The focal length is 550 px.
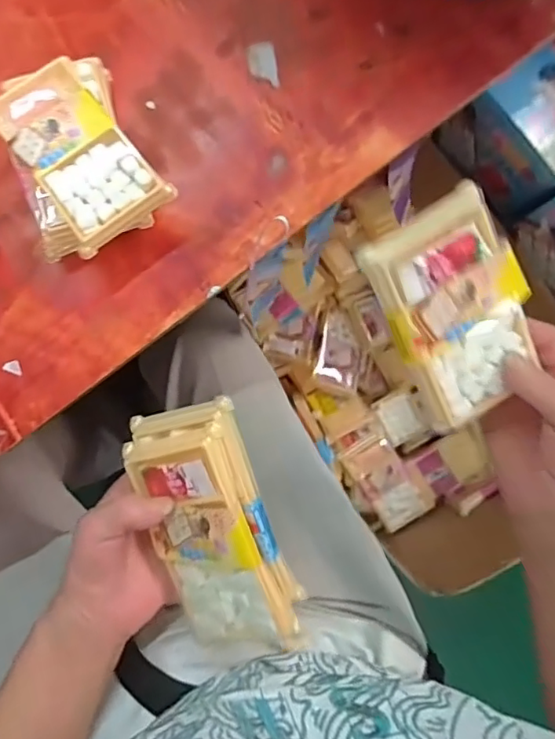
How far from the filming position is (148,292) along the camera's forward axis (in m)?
0.407

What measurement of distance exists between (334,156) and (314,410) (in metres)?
0.474

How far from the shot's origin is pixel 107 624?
36.4 cm

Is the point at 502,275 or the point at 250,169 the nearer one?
the point at 502,275

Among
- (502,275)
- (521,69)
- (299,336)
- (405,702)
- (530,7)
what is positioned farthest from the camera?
(299,336)

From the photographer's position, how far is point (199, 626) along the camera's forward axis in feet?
1.275

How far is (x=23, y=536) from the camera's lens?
0.555 metres

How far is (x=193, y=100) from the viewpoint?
0.418 meters

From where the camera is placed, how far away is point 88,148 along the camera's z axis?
1.152 feet

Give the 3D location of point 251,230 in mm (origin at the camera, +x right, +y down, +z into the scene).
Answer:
(-22, -110, 418)

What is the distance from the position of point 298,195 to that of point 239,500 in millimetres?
230

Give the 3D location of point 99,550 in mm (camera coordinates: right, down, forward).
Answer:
(-115, 111, 353)

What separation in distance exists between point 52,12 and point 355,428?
662 millimetres

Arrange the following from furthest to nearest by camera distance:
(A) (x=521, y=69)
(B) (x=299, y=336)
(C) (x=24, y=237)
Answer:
(B) (x=299, y=336), (A) (x=521, y=69), (C) (x=24, y=237)

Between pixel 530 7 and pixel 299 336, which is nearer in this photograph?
pixel 530 7

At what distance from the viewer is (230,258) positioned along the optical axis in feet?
1.363

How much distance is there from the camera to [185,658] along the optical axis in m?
0.397

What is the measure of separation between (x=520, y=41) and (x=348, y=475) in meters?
0.598

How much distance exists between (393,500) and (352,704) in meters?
0.575

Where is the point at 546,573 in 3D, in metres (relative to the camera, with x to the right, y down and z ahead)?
(0.160, 0.121, 0.397)

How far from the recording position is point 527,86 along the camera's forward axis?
63.1 cm

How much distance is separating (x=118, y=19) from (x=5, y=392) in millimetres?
322

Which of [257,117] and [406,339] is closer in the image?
[406,339]
